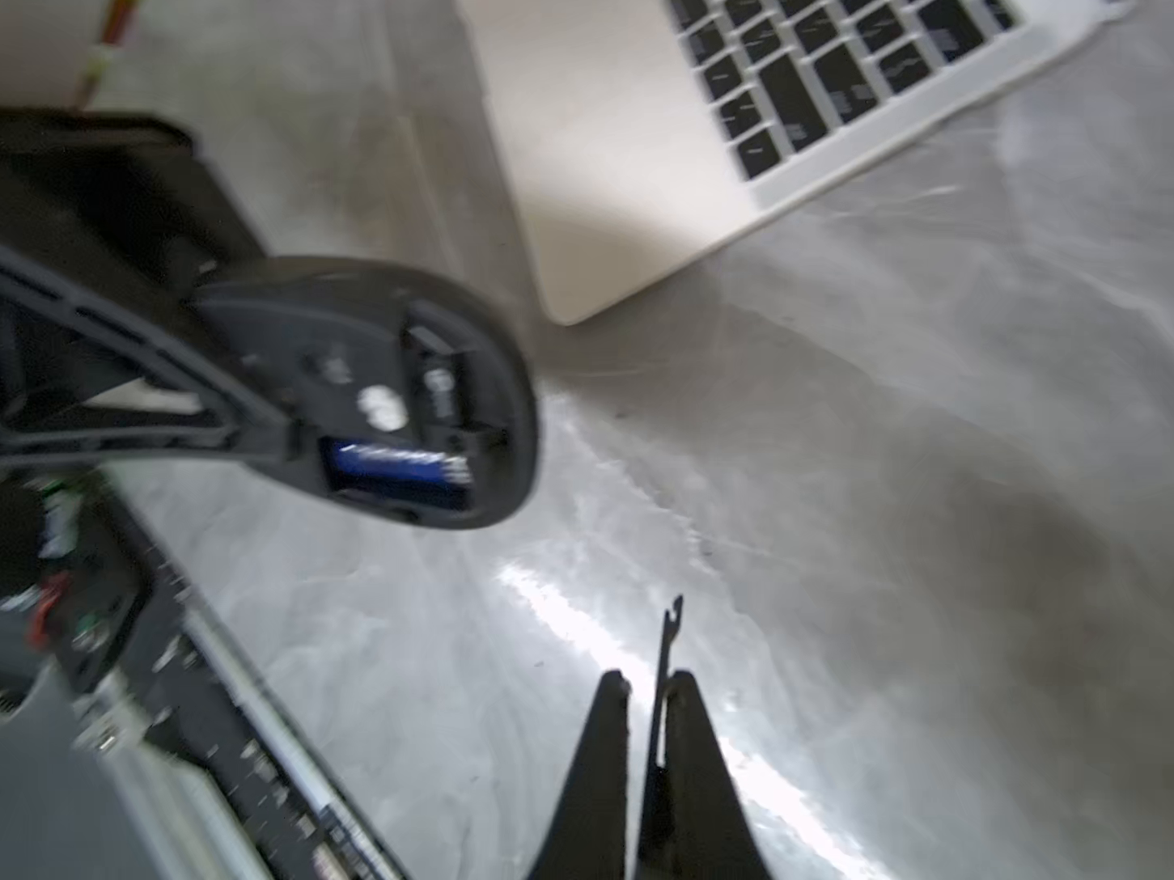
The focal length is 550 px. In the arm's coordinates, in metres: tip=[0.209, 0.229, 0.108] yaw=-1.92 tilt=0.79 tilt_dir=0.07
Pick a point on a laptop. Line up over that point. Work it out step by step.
Laptop: at (717, 56)
Where the gripper would land: (755, 625)
Gap right in the picture ~ -0.004 m
Gap up in the picture ~ 0.207 m
Picture right, in the arm's axes = (cos(yaw), sin(yaw)) = (cos(-1.92), sin(-1.92)) = (-0.342, -0.940)
Picture up, in the arm's axes = (-sin(yaw), cos(yaw)) = (0.940, -0.342)
Move = gap right * picture right + gap up * picture up = -0.004 * (-0.342, -0.940) + 0.207 * (0.940, -0.342) = (0.196, -0.067) m
New position = tip + move = (0.209, 0.229) + (0.196, -0.067) = (0.405, 0.162) m
Length of the move = sqrt(0.196**2 + (-0.067)**2) = 0.207 m
Lined up before moving (within 0.02 m)? 0.207 >= 0.02, so no
